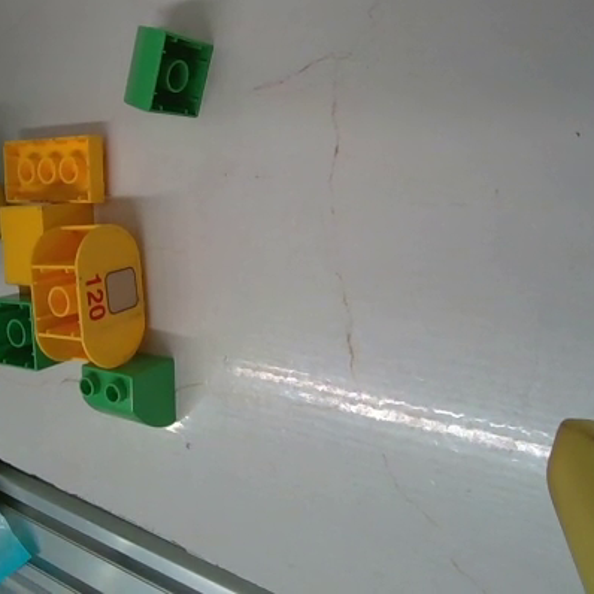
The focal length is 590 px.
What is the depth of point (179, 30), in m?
0.255
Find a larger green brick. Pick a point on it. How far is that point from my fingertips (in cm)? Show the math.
Where the fingertips would meet: pixel (260, 445), depth ~ 9.4 cm
Larger green brick: pixel (11, 311), depth ~ 27.3 cm
Ahead = object depth - fingertip depth = 27.3 - 9.4 = 17.9 cm
Right of the fingertips ~ -11.4 cm
Down from the fingertips ~ 0.2 cm
Distance = sqrt(ahead**2 + right**2 + down**2) = sqrt(17.9**2 + (-11.4)**2 + 0.2**2) = 21.2 cm
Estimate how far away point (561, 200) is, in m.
0.183
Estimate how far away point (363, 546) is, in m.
0.230
